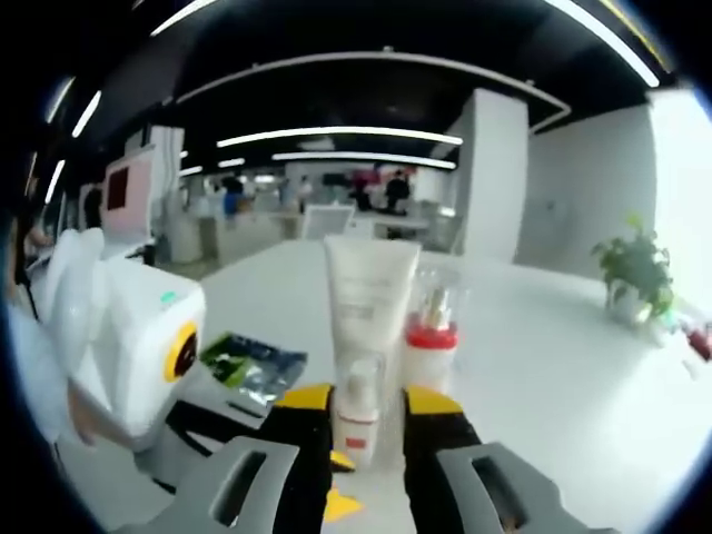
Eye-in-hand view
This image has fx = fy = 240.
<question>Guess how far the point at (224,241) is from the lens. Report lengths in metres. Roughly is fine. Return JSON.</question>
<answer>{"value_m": 2.4}</answer>
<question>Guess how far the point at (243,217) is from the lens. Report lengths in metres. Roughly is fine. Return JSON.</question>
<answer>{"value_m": 2.3}</answer>
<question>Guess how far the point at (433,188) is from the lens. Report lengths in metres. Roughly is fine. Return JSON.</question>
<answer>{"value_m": 3.8}</answer>
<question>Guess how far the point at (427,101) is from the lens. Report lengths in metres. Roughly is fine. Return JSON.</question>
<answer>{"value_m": 2.9}</answer>
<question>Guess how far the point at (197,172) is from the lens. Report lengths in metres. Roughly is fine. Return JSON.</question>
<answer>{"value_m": 3.0}</answer>
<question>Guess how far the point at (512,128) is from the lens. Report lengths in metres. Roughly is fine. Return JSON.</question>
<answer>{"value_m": 2.1}</answer>
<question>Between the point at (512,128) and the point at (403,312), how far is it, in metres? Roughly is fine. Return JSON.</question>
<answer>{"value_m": 3.2}</answer>
